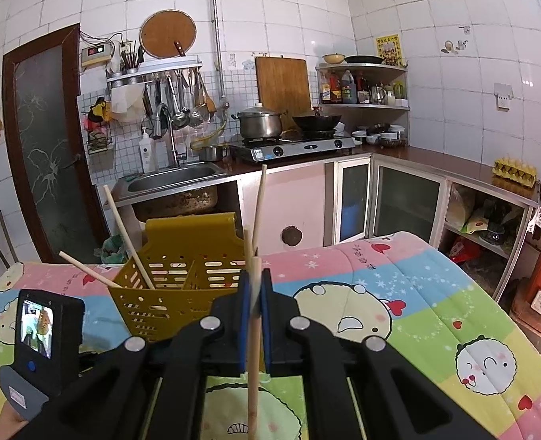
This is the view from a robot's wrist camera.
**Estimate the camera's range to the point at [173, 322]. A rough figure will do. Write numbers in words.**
two hundred thirteen millimetres

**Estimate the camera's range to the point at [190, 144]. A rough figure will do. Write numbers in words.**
one thousand four hundred twenty-seven millimetres

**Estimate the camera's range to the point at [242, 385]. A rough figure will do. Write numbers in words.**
two hundred twenty-five millimetres

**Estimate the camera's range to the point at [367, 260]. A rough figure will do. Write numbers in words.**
four hundred eight millimetres

